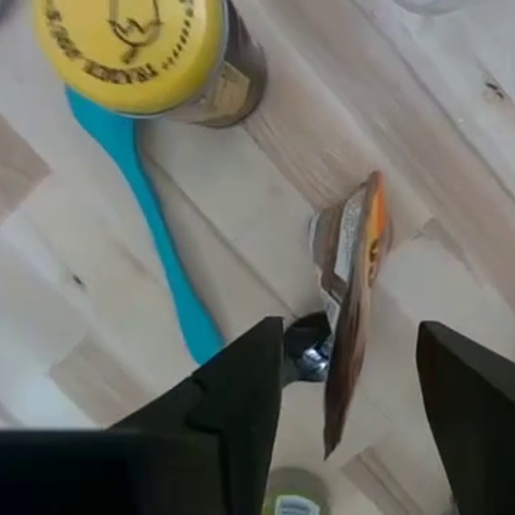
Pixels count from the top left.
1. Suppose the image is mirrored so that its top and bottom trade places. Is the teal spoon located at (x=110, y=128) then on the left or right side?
left
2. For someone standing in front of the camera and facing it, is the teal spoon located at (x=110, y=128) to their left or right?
right
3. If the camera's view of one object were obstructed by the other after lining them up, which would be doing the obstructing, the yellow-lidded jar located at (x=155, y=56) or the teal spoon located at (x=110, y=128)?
the yellow-lidded jar
